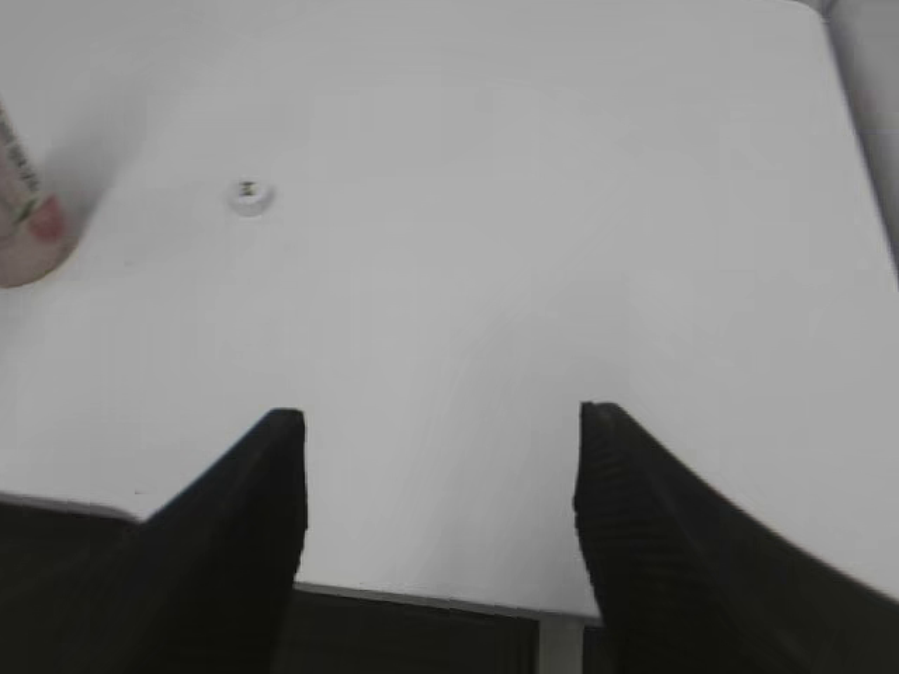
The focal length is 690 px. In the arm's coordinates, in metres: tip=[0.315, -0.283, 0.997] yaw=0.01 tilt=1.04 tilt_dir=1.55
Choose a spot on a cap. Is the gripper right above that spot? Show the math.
Cap: at (252, 195)
Going straight down, the gripper lands at: (408, 671)
Gap right in the image ≈ -0.115 m
Gap up in the image ≈ 0.298 m
Image right, in the arm's axes = (cos(yaw), sin(yaw)) = (cos(0.01), sin(0.01)) = (1.000, 0.010)
Image up, in the arm's axes = (-sin(yaw), cos(yaw)) = (-0.010, 1.000)
Move = gap right * image right + gap up * image up = -0.115 * (1.000, 0.010) + 0.298 * (-0.010, 1.000) = (-0.118, 0.297) m
Goal = tip + move = (0.315, -0.283) + (-0.118, 0.297) = (0.197, 0.014) m
Distance to move = sqrt((-0.118)^2 + 0.297^2) = 0.320 m
Lined up (within 0.02 m)? 0.320 >= 0.02, so no
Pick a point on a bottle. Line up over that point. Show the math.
Bottle: at (27, 225)
Going straight down, the gripper lands at: (408, 671)
Gap right in the image ≈ -0.228 m
Gap up in the image ≈ 0.230 m
Image right, in the arm's axes = (cos(yaw), sin(yaw)) = (cos(0.01), sin(0.01)) = (1.000, 0.010)
Image up, in the arm's axes = (-sin(yaw), cos(yaw)) = (-0.010, 1.000)
Move = gap right * image right + gap up * image up = -0.228 * (1.000, 0.010) + 0.230 * (-0.010, 1.000) = (-0.230, 0.228) m
Goal = tip + move = (0.315, -0.283) + (-0.230, 0.228) = (0.085, -0.055) m
Distance to move = sqrt((-0.230)^2 + 0.228^2) = 0.324 m
Already lined up (within 0.02 m)? 0.324 >= 0.02, so no
